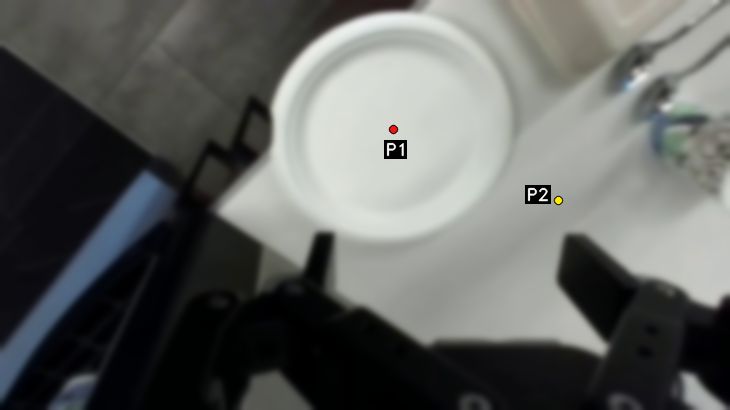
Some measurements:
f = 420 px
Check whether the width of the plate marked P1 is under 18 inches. yes
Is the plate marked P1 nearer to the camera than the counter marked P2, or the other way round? the plate
